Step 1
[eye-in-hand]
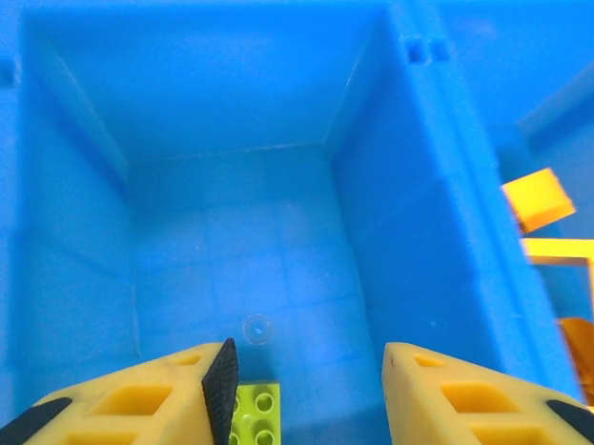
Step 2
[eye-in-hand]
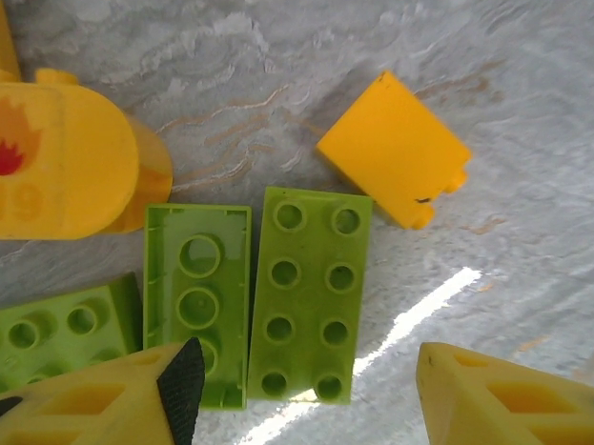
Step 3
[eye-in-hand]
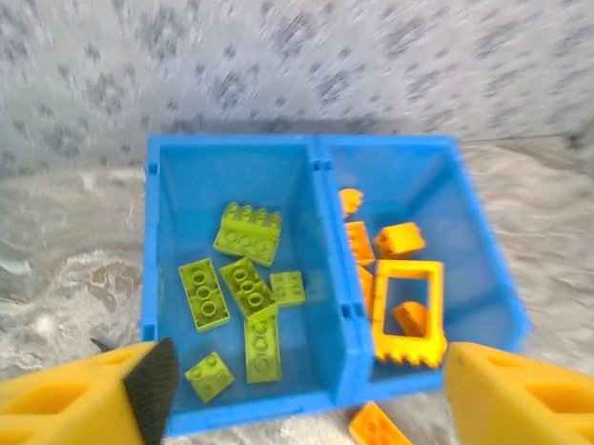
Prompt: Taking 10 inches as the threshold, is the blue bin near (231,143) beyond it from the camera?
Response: yes

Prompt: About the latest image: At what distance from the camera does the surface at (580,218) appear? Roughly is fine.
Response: 21 inches.

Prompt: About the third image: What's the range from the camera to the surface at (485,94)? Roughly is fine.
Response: I'd say 19 inches.

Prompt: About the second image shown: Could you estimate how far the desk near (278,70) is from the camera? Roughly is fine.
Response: Somewhere near 5 inches.

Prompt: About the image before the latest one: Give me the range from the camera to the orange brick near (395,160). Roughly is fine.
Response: 4 inches from the camera.

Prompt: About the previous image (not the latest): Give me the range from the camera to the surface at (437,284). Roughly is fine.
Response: 5 inches from the camera.

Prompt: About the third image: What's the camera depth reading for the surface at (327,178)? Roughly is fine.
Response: 13 inches or so.

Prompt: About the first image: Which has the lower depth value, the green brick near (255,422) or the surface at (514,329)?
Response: Should be the surface at (514,329).

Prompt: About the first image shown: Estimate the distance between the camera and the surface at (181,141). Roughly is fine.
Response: Close to 8 inches.

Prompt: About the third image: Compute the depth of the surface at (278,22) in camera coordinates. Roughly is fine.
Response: The camera is 13 inches from the surface at (278,22).

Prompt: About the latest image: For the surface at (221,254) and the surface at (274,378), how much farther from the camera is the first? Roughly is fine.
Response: By about 2 inches.

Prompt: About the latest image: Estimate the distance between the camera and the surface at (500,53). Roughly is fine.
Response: Looks like 17 inches.

